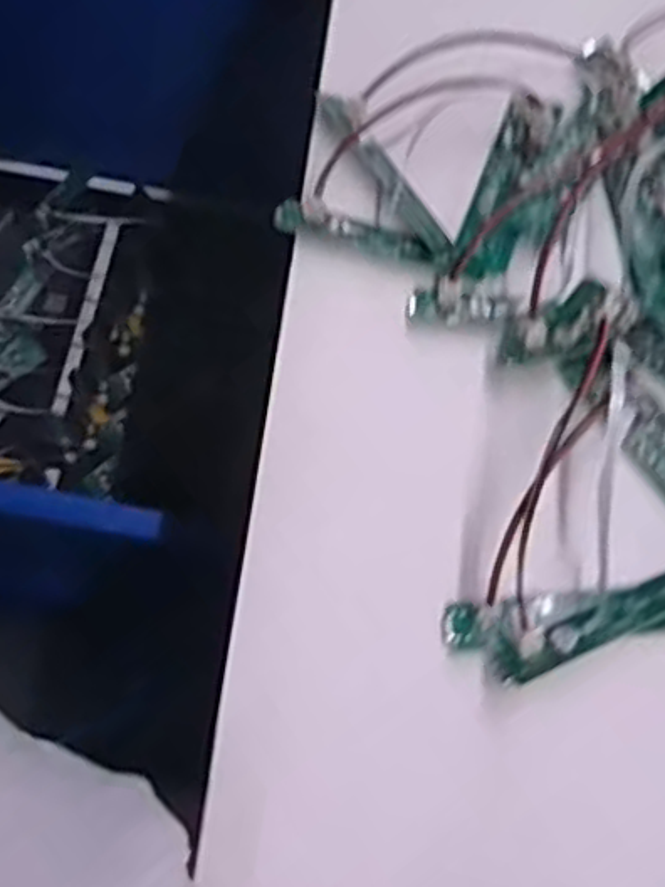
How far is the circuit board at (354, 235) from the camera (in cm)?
38.0
